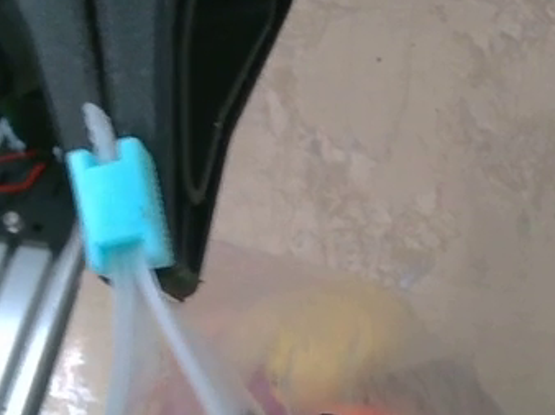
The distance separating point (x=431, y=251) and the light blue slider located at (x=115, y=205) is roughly 39.0 cm.
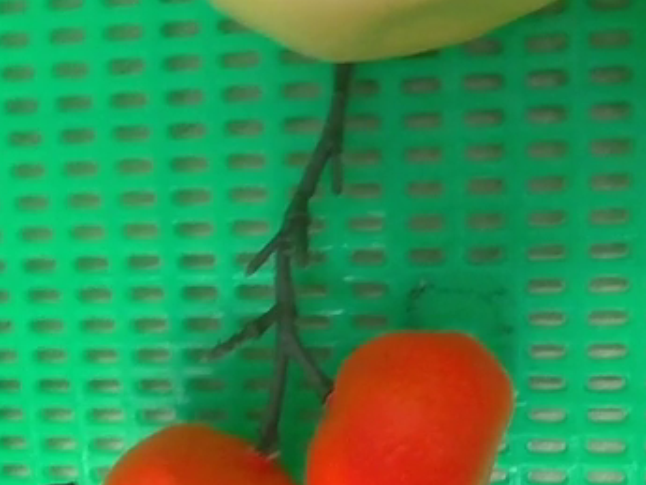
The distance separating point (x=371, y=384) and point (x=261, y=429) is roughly 3.7 cm.
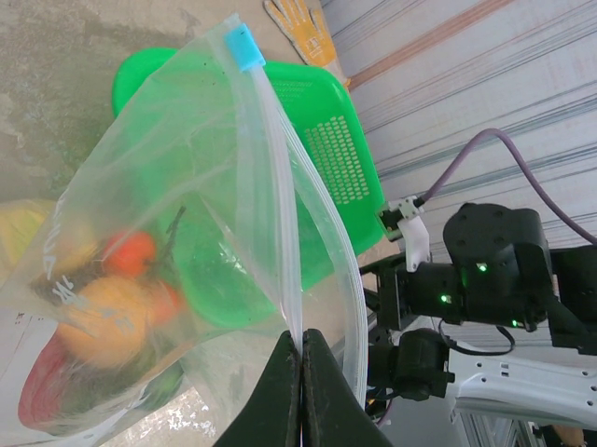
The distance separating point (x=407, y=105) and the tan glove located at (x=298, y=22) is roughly 27.9 cm.
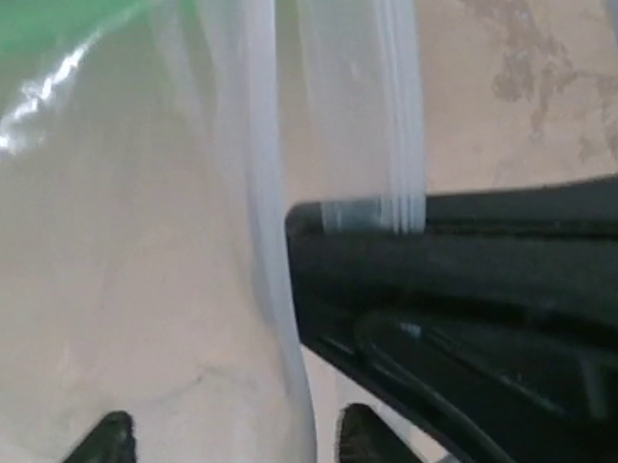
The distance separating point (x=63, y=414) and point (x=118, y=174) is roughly 12.4 cm.
